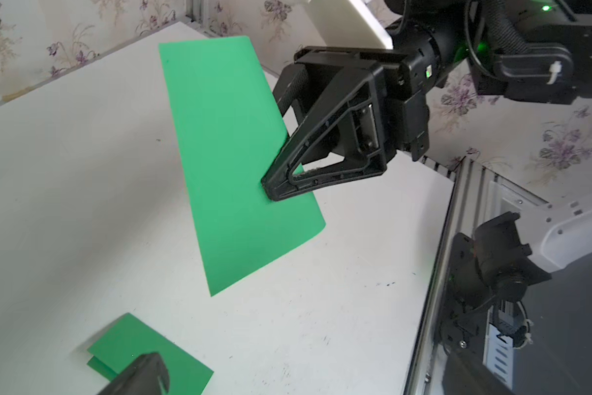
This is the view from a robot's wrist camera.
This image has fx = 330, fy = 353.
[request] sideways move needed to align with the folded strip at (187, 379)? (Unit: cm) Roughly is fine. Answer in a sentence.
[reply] The side offset from the fingertips to the folded strip at (187, 379) works out to 13 centimeters left.
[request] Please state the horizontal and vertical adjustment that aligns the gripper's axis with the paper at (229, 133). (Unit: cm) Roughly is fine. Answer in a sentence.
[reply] In the tool frame, pointing the fingers straight at the paper at (229, 133) calls for a shift of 4 centimeters left and 3 centimeters up.
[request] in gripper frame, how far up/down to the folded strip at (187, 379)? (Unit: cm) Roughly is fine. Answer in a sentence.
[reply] The up/down offset of the folded strip at (187, 379) from the tool axis, in the gripper's frame, is 26 centimeters down.
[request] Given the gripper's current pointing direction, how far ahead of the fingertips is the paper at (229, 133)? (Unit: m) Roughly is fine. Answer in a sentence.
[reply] The along-axis distance from the fingertips to the paper at (229, 133) works out to 0.10 meters.
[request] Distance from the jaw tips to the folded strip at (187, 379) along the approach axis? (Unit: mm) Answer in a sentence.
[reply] In the pointing direction, the distance still to close between the jaws and the folded strip at (187, 379) is 169 millimeters.
